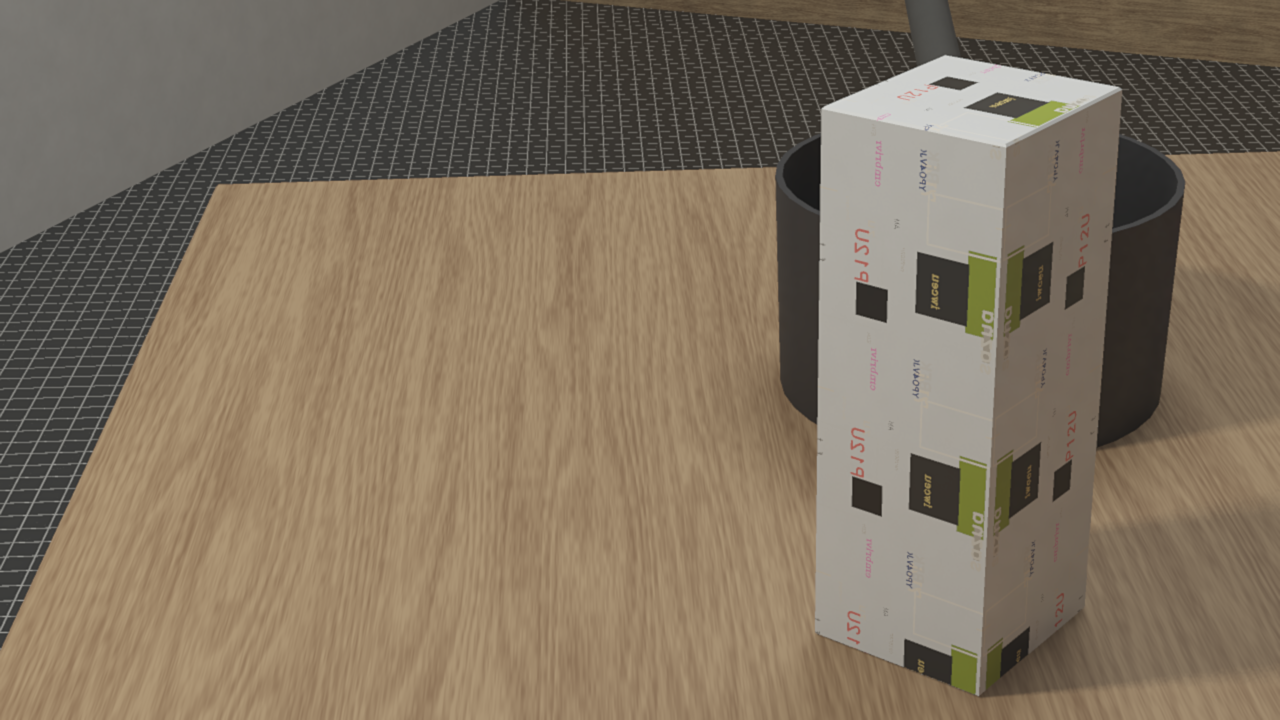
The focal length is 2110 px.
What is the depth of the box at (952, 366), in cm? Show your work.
Physical span ≈ 20.4 cm
Endpoints: (930, 677), (975, 61)
Apparent span = √((975 − 930)² + (677 − 61)²) = 618 px
Distance from the camera = focal length × physical span ÷ apparent span = 2110 × 20.4 ÷ 618 = 69.7 cm
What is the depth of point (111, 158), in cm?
370.8
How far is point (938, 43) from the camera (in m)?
1.025
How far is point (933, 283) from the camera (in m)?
0.652
